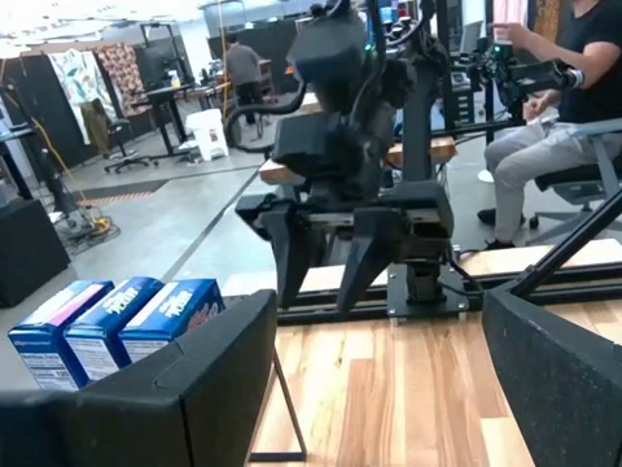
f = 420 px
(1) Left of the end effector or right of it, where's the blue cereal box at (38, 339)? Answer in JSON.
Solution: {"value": "left"}
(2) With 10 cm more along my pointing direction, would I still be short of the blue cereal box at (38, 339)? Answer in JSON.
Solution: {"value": true}
